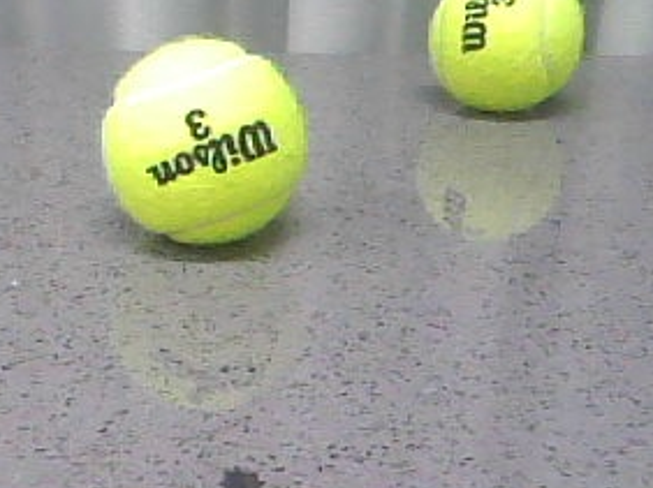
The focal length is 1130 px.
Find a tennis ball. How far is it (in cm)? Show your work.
Position in the image: (200, 142)
Endpoints: (204, 38), (204, 244)
Size in pixels = 244 - 38 = 206 px
True size ~ 6.7 cm
Depth = focal length * true size / size in pixels = 1130 * 6.7 / 206 = 36.8 cm
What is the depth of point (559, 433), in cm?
28.1
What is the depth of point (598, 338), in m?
0.326
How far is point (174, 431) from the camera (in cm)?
28.1
